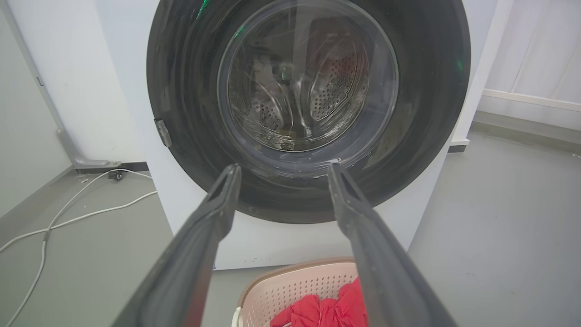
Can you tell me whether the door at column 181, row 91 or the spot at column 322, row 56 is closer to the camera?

the door at column 181, row 91

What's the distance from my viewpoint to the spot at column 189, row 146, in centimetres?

around 38.0 centimetres

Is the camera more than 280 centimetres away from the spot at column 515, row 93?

no

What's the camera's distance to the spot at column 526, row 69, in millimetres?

around 1310 millimetres

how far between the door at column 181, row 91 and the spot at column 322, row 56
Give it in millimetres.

around 244 millimetres

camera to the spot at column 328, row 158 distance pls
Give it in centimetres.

around 47.5 centimetres

